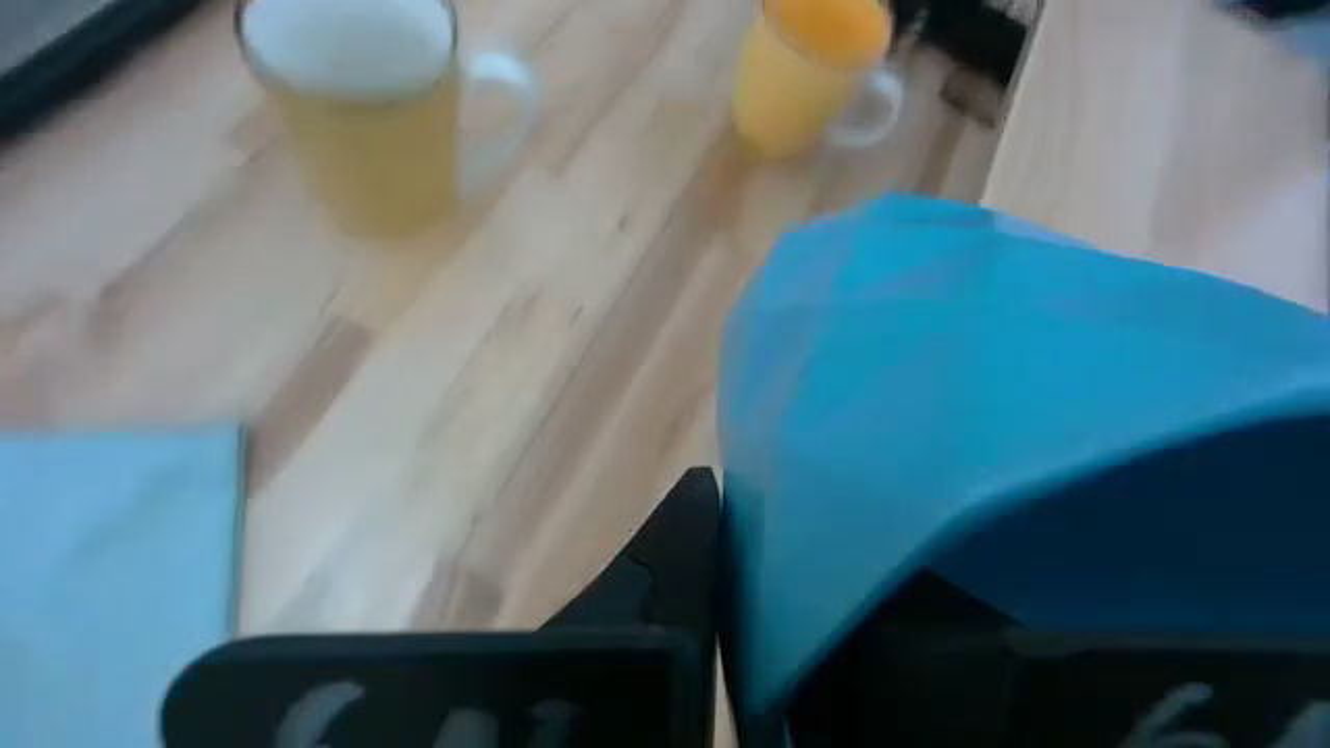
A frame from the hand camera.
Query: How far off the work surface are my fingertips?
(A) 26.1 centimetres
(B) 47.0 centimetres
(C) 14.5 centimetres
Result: (A)
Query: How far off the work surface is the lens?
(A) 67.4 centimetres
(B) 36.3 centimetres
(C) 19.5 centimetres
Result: (B)
